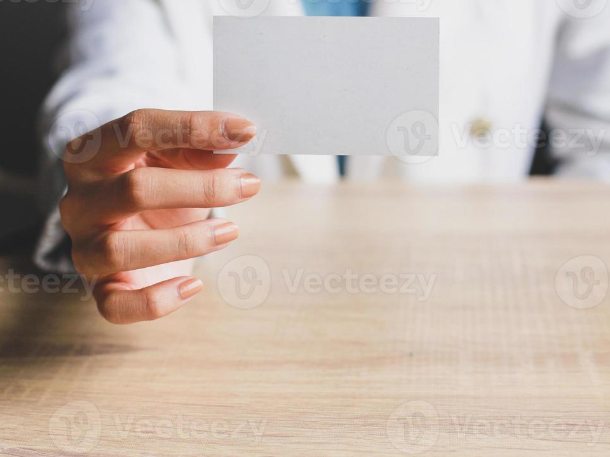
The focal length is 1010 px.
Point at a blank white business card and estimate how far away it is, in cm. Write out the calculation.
Pixel: (331, 84)
Edges: (213, 70), (437, 95)
Size in pixels = √((437 − 213)² + (95 − 70)²) = 225 px
True size ≈ 9.0 cm
Depth = focal length × true size / size in pixels = 1010 × 9.0 / 225 = 40.4 cm
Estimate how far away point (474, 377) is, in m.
0.407
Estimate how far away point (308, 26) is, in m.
0.402
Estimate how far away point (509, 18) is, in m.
0.870
